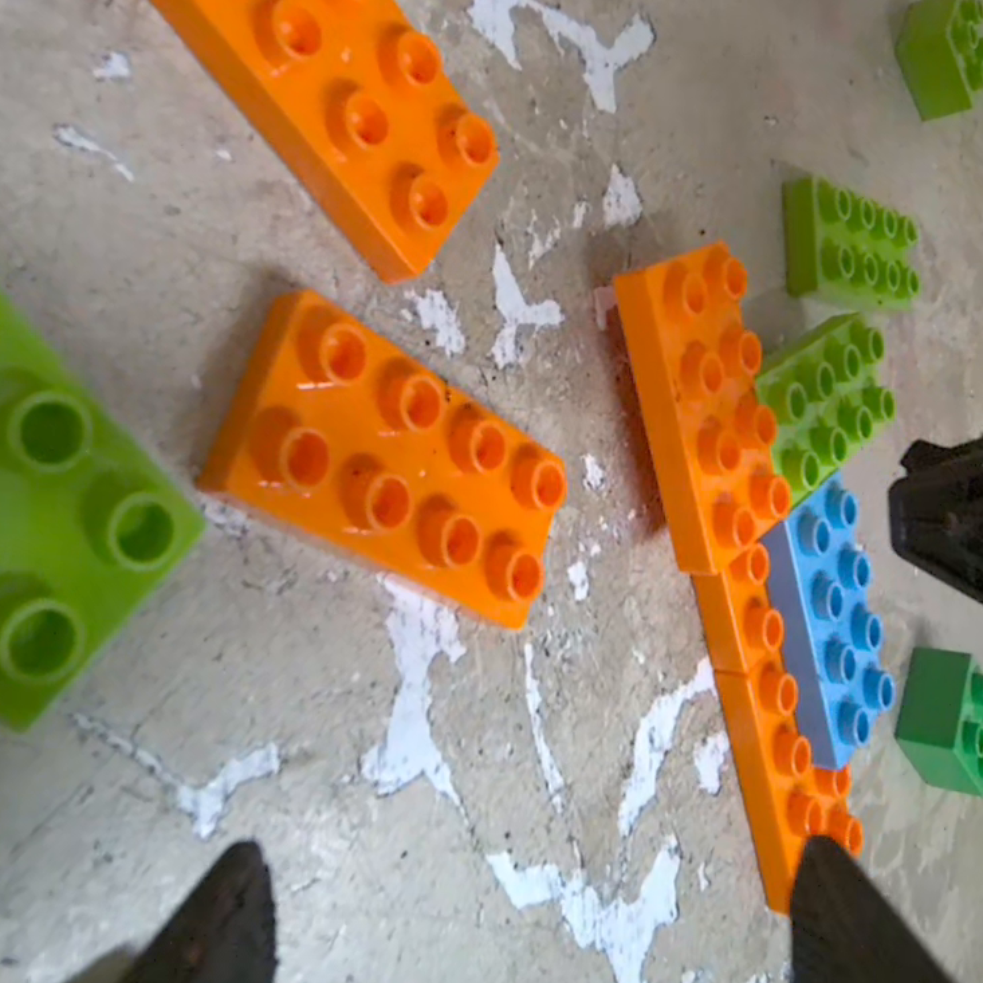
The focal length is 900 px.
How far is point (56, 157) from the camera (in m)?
0.12
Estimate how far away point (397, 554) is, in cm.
14.5
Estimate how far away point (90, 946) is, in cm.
11.8
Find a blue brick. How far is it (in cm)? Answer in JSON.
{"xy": [817, 565], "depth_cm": 22.6}
